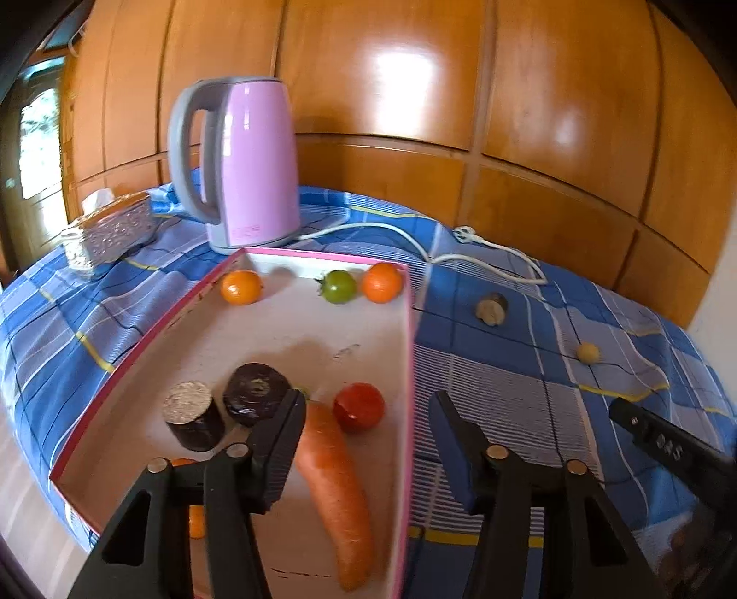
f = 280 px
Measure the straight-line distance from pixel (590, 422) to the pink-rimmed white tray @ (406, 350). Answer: 0.183 metres
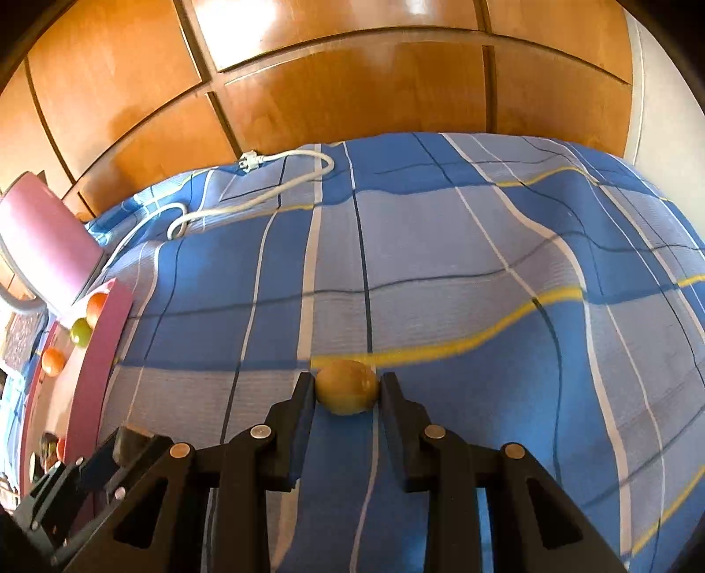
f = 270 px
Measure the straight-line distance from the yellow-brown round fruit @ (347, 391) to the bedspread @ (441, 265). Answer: 0.105 metres
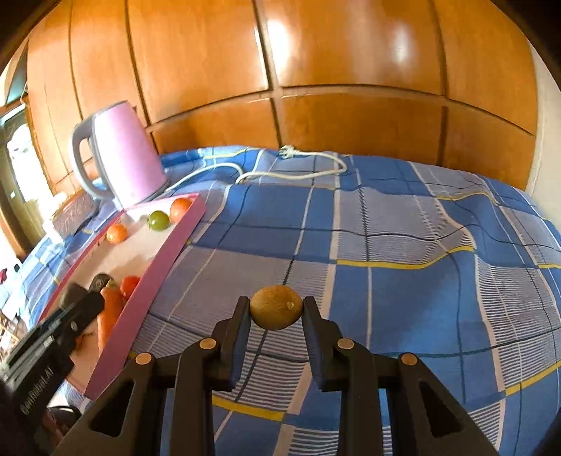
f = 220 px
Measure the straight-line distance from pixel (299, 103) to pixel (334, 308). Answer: 0.420 metres
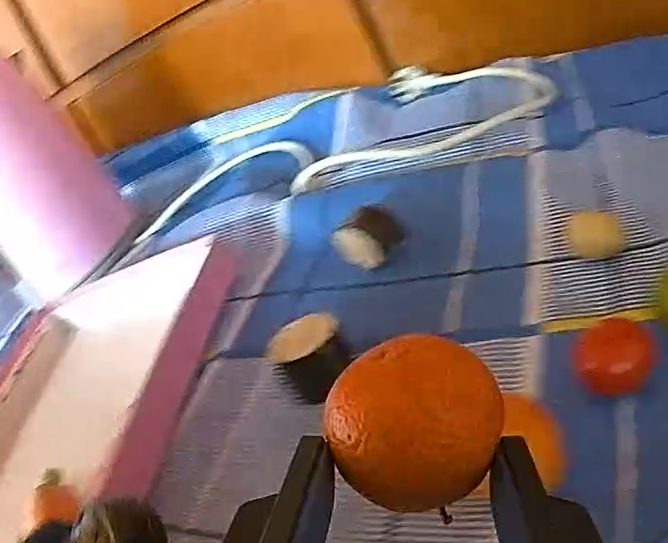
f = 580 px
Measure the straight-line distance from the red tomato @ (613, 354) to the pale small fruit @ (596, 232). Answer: 0.080 metres
